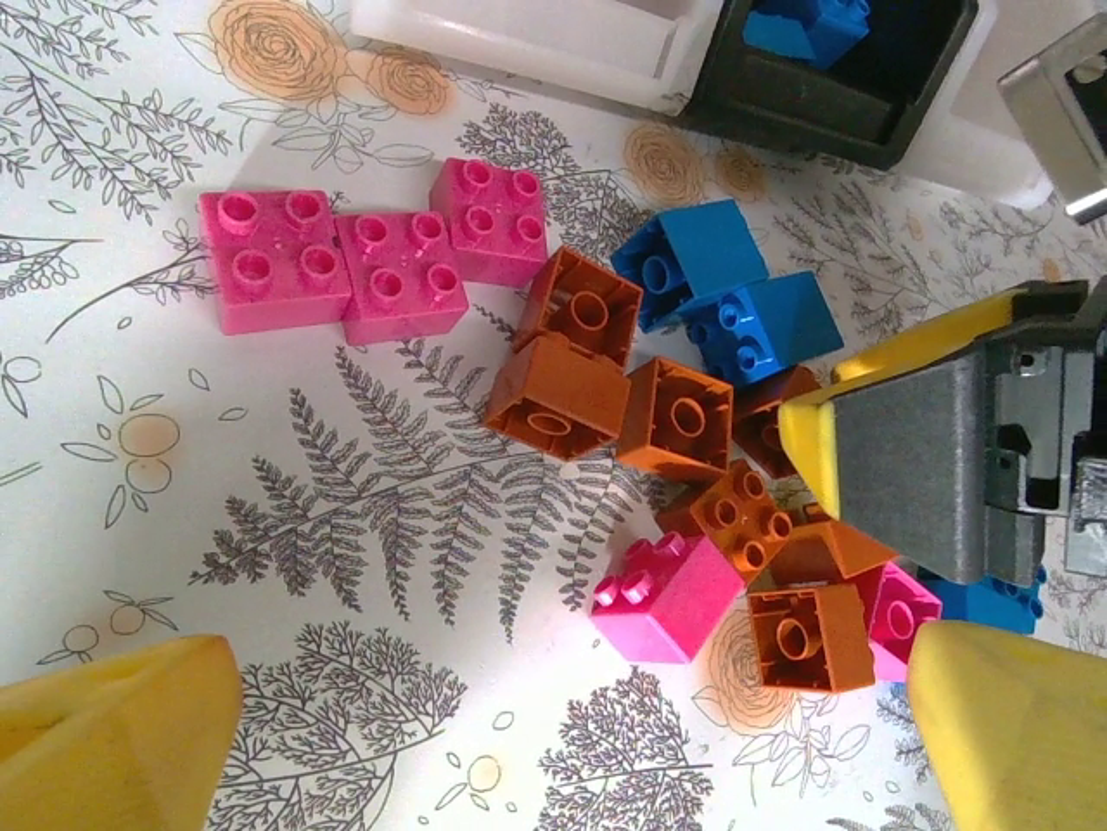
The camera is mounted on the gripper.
Query: With the gripper at the image centre, which of its sides is more likely to bump the orange-brown brick @ (x=735, y=511), right or left?
Result: right
Query: Looking through the back of a transparency of this image, is the orange-brown brick @ (x=735, y=511) on the right or left of the pink brick @ (x=493, y=206)?
Result: left
Query: If you rotated this photo by 180 degrees, would the pink brick @ (x=493, y=206) be the lower of the two, compared with the orange-brown lego @ (x=675, y=437)?
Result: yes
Query: If this photo were mirrored left-to-right, would the orange-brown lego @ (x=675, y=437) appear on the left or right of the pink brick @ (x=493, y=206)?
Result: left
